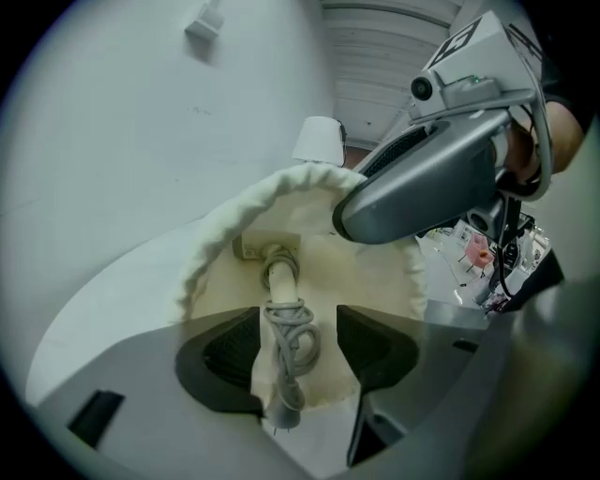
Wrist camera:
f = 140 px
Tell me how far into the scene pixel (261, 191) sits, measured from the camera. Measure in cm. 6.9 centimetres
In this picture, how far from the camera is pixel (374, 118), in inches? 107.2 inches
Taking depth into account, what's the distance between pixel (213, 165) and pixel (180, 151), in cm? 11.4 centimetres
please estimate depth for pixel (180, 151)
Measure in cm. 25.4 centimetres
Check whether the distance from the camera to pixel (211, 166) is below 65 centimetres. yes
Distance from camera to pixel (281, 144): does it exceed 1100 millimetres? no
